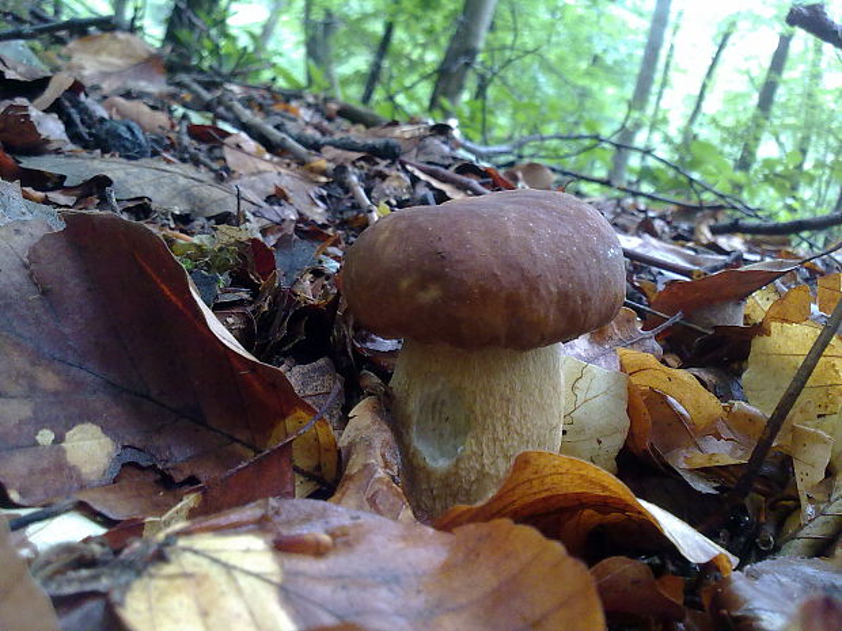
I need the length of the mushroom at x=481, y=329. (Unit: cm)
9 centimetres

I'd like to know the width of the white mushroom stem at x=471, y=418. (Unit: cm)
5 centimetres

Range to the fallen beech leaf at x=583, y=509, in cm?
22 centimetres

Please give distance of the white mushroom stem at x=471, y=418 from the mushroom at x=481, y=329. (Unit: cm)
4 centimetres

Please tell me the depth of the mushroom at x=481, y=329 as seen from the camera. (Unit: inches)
9 inches

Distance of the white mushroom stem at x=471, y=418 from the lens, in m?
0.25 metres

